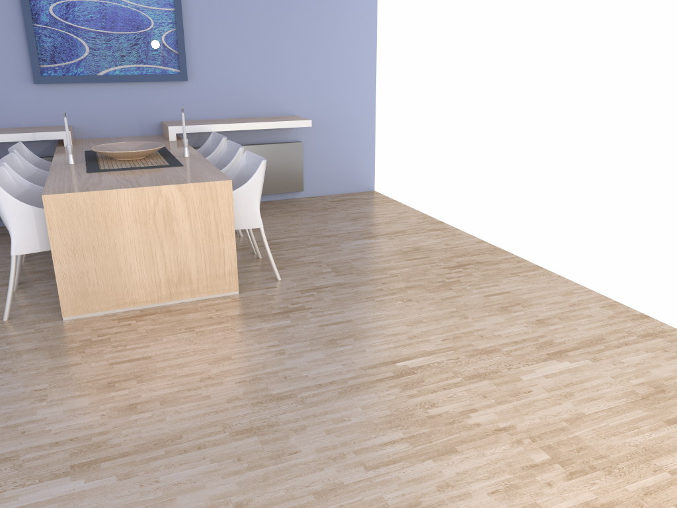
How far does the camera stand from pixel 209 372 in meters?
2.74

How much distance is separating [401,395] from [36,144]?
4125 millimetres

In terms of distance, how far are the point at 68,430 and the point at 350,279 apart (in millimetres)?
2007

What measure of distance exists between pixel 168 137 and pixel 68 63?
1.01m

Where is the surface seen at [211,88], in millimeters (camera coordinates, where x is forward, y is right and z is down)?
(5473, -1182, -1546)

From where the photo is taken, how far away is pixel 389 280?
3853 millimetres

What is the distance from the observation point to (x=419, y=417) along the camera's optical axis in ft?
7.86

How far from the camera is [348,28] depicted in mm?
5798

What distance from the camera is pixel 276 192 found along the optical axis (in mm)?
5930

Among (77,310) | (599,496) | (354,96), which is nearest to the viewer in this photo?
(599,496)

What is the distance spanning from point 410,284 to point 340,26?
3170 mm

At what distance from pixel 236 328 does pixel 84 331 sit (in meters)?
0.81

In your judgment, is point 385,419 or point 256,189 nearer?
point 385,419

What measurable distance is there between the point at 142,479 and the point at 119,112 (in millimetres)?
3996

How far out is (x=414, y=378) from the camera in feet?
8.80

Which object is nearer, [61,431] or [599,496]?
[599,496]

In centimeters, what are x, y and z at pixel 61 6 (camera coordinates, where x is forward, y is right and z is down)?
(477, -225, -202)

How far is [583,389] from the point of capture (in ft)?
8.50

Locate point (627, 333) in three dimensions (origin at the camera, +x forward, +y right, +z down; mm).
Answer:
(3112, 1532, 419)

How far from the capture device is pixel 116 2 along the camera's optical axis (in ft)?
16.1

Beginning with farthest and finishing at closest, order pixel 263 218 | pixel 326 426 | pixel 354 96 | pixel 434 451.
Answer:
pixel 354 96, pixel 263 218, pixel 326 426, pixel 434 451

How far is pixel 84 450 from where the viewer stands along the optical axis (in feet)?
7.22

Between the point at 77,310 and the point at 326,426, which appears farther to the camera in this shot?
the point at 77,310
